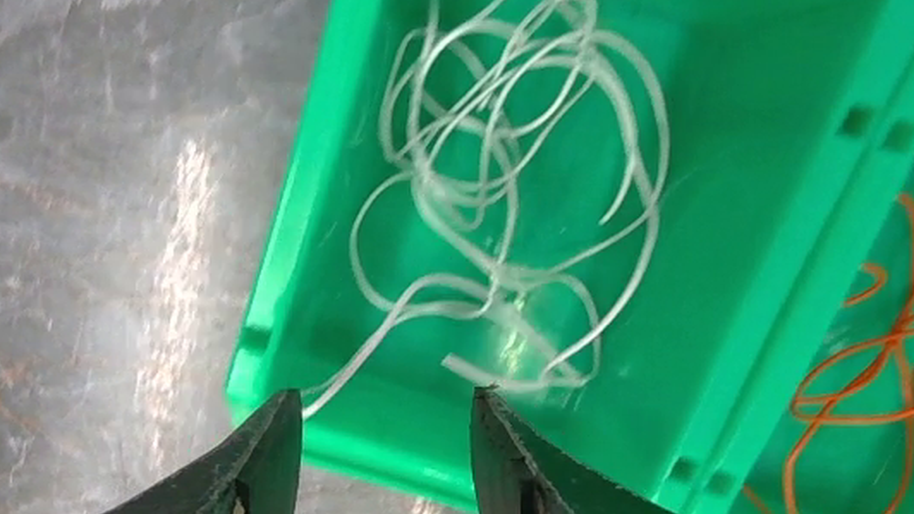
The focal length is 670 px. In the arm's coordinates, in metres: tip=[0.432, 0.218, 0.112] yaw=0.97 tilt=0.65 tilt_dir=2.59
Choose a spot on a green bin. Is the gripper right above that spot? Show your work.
Green bin: pixel (346, 308)
Spot straight below the gripper: (393, 318)
Offset right in the image ≈ -0.017 m
Offset up in the image ≈ 0.003 m
Image right, in the arm's axes = (cos(yaw), sin(yaw)) = (cos(0.97), sin(0.97)) = (0.565, 0.825)
Image up, in the arm's axes = (-sin(yaw), cos(yaw)) = (-0.825, 0.565)
Move = offset right × image right + offset up × image up = -0.017 × (0.565, 0.825) + 0.003 × (-0.825, 0.565) = (-0.012, -0.012) m
Target = tip + move = (0.432, 0.218) + (-0.012, -0.012) = (0.420, 0.206) m
Length of the move = √((-0.012)² + (-0.012)²) = 0.017 m
Lined up (within 0.02 m)? 0.017 < 0.02, so yes
